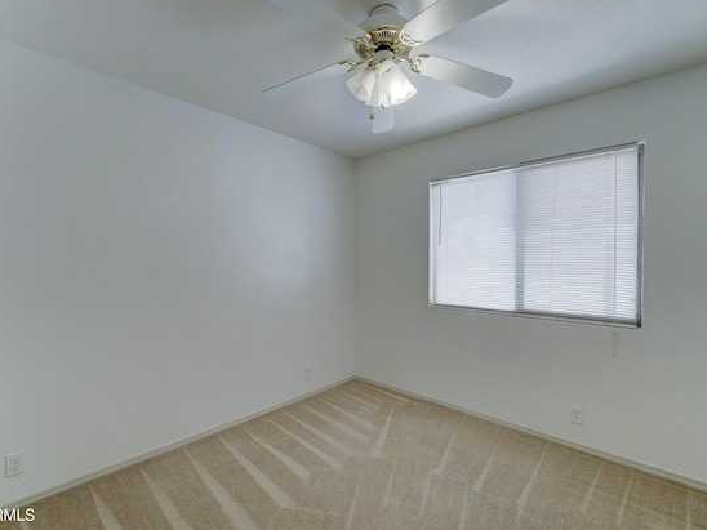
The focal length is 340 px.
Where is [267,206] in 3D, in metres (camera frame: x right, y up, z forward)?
(-0.77, 0.52, 3.02)

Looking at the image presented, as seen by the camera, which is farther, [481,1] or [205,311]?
[205,311]

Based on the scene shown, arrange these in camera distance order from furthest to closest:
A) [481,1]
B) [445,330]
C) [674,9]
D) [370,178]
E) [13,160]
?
[370,178] > [445,330] > [13,160] > [674,9] > [481,1]

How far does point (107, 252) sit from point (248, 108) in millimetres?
1404

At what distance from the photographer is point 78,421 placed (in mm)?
2031

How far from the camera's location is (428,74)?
1612 millimetres

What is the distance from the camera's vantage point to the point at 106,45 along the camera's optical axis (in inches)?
71.5

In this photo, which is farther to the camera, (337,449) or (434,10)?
(337,449)

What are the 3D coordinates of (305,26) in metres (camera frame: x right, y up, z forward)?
(-0.23, 1.16, 1.63)

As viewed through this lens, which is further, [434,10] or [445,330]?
[445,330]

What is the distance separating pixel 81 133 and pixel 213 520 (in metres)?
2.33

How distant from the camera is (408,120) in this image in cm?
275

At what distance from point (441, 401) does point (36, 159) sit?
3427 mm

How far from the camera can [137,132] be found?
7.39 feet

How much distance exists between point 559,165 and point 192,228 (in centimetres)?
278

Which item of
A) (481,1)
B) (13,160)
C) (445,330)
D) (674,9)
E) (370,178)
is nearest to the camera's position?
(481,1)

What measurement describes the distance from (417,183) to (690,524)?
288cm

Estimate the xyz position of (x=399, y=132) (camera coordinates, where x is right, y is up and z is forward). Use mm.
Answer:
(412, 1190, 3006)

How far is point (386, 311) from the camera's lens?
3.58 meters

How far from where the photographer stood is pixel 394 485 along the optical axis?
202 cm

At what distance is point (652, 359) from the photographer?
6.98ft

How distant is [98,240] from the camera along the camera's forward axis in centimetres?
210

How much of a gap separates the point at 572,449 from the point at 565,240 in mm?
1496
